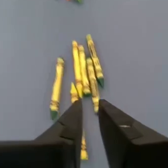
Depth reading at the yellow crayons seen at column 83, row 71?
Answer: 216 mm.
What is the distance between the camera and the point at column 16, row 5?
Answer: 308 mm.
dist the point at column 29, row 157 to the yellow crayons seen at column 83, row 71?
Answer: 184 mm.
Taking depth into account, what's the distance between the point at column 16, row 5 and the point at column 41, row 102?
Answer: 221 mm.
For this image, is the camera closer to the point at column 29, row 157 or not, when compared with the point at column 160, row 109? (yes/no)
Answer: Yes.
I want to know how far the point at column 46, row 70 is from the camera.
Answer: 229 mm.
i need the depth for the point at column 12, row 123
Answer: 193 mm.
